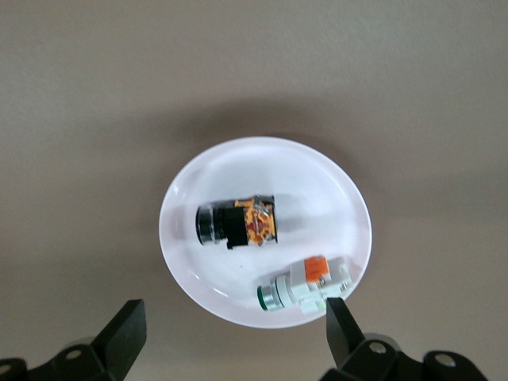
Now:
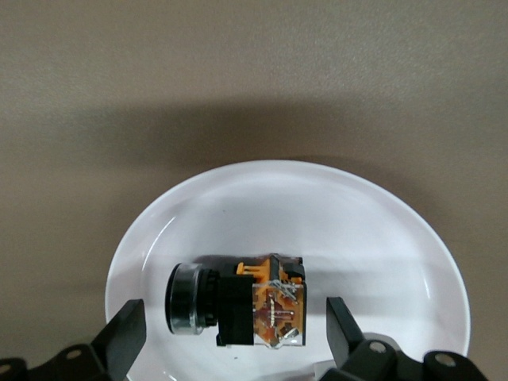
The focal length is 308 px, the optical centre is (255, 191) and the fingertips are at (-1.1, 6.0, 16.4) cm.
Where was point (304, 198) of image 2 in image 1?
[271, 159]
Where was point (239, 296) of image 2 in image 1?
[236, 217]
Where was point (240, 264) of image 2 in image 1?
[236, 201]
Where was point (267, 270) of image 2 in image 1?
[252, 202]
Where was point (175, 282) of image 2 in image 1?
[200, 215]
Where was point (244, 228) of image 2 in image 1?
[237, 181]
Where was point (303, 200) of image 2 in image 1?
[270, 160]
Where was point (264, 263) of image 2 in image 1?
[251, 199]
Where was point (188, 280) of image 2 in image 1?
[207, 214]
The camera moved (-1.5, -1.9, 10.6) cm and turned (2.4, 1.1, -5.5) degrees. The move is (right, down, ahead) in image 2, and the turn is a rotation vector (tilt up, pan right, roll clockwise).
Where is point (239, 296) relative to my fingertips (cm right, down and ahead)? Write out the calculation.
In image 1: (236, 217)
Lens distortion: small
With the camera's turn undone = (236, 217) rotated by (-2.4, -1.1, 5.5) degrees = (227, 228)
Disparity in y = 228 − 296 = -68 px
Pixels from centre = 228 − 191 = 37 px
Depth = (focal length × move down − pixels from centre × move ahead) ÷ disparity = (308 × (-1.9) − 37 × 10.6) ÷ (-68) = (-585.2 − 392.2) ÷ (-68) = -977.4 ÷ (-68) = 14.4 cm
Right of the camera = (x − centre x) × depth ÷ focal length = (239 − 255) × 14.4 ÷ 308 = -0.7 cm
Down from the camera = (y − centre y) × depth ÷ focal length = (296 − 191) × 14.4 ÷ 308 = 4.9 cm
Offset = (right, down, depth) − fingertips = (-0.7, 4.9, 14.4) − (-1.1, 6.0, 16.4) = (0.4, -1.1, -2.0) cm
Between the fingers? maybe
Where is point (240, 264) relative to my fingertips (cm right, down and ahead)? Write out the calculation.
In image 1: (236, 201)
Lens distortion: small
With the camera's turn undone = (236, 201) rotated by (-2.4, -1.1, 5.5) degrees = (229, 212)
Disparity in y = 212 − 264 = -52 px
Pixels from centre = 212 − 191 = 21 px
Depth = (focal length × move down − pixels from centre × move ahead) ÷ disparity = (308 × (-1.9) − 21 × 10.6) ÷ (-52) = (-585.2 − 222.6) ÷ (-52) = -807.8 ÷ (-52) = 15.5 cm
Right of the camera = (x − centre x) × depth ÷ focal length = (240 − 255) × 15.5 ÷ 308 = -0.8 cm
Down from the camera = (y − centre y) × depth ÷ focal length = (264 − 191) × 15.5 ÷ 308 = 3.7 cm
Offset = (right, down, depth) − fingertips = (-0.8, 3.7, 15.5) − (-1.1, 6.0, 16.4) = (0.3, -2.3, -0.9) cm
Between the fingers? no
